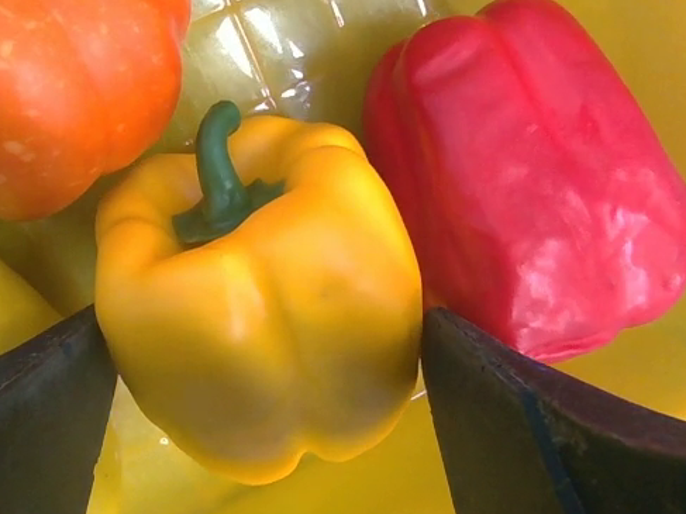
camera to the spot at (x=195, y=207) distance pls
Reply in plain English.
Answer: The camera is 5.0 inches from the spot at (x=195, y=207).
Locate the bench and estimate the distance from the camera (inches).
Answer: I can't find the bench in this picture.
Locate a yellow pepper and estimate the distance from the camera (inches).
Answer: (x=282, y=285), 4.5 inches
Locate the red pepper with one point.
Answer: (x=535, y=172)
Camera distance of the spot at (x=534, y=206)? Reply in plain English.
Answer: I'd estimate 5.3 inches.
